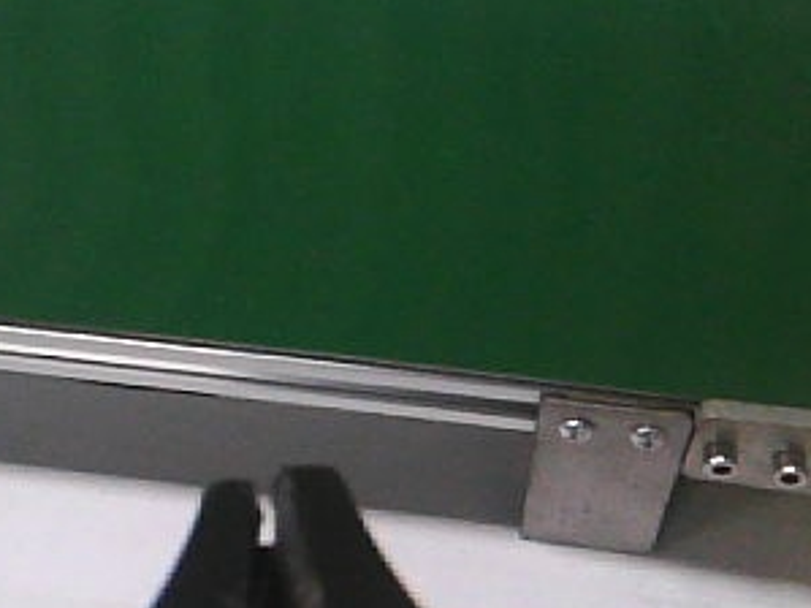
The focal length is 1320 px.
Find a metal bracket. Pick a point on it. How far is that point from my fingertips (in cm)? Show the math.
Where the fingertips would meet: at (285, 582), depth ≈ 11.7 cm
Metal bracket: at (603, 479), depth ≈ 31.6 cm
Forward = object depth - fingertip depth = 31.6 - 11.7 = 19.9 cm
Right of the fingertips ≈ 7.7 cm
Down from the fingertips ≈ 2.9 cm
Distance = sqrt(forward^2 + right^2 + down^2) = sqrt(19.9^2 + 7.7^2 + 2.9^2) = 21.5 cm
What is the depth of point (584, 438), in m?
0.303
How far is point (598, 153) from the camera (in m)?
0.339
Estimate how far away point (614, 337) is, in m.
0.304
